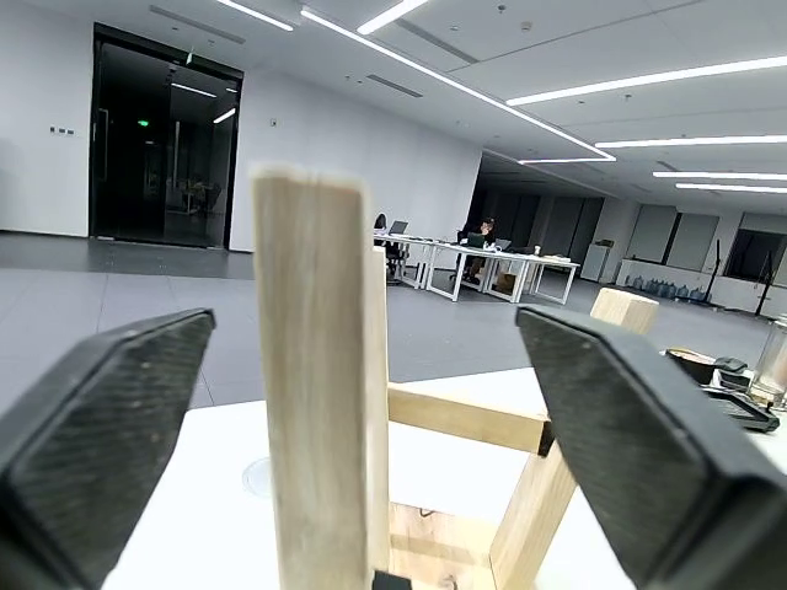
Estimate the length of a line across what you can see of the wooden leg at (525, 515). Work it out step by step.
Actual size ≈ 3.9 cm
Edges: (507, 508), (556, 529)
Size in the image = √((556 - 507)² + (529 - 508)²) = 53 px
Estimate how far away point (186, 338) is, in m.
0.09
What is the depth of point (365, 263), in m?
0.10
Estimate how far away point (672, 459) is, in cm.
5.8
